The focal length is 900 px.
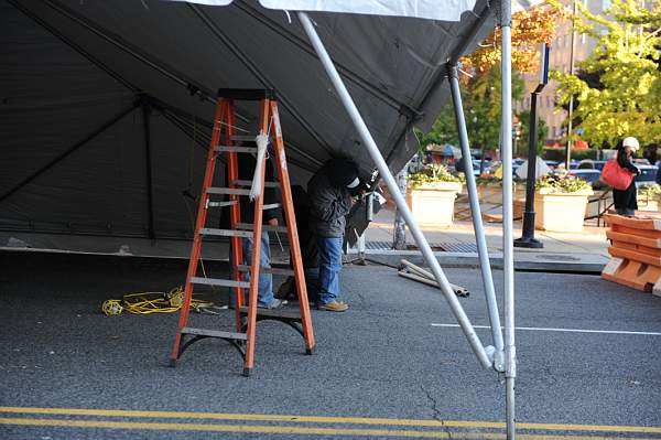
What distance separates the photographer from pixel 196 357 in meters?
7.31

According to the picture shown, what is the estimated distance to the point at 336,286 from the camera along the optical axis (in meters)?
9.73

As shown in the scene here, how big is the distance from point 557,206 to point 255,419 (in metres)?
14.9

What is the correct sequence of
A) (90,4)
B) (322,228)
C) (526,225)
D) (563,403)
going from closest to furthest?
1. (563,403)
2. (90,4)
3. (322,228)
4. (526,225)

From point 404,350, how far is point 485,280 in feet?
7.26

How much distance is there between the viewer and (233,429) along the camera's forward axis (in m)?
5.49

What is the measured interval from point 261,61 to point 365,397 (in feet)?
10.4

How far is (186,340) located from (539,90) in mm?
10774

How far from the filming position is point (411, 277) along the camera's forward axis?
477 inches

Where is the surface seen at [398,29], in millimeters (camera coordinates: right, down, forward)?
(495, -1392, 6539)

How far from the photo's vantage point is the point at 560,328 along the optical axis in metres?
9.28

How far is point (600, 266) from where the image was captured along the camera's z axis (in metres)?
14.1

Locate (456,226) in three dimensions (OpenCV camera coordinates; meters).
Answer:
(2.80, 0.15, 19.84)

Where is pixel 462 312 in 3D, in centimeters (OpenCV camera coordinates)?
(81, 57, 554)

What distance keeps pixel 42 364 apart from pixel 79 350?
1.80ft

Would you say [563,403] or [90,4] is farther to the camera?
[90,4]

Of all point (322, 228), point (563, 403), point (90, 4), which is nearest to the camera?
point (563, 403)

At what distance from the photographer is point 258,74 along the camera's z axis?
8.20m

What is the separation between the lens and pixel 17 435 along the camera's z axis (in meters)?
5.22

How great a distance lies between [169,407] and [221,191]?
1925 mm

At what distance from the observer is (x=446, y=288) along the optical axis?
18.0 ft

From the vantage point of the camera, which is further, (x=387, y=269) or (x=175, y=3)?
(x=387, y=269)

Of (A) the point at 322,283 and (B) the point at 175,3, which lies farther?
(A) the point at 322,283
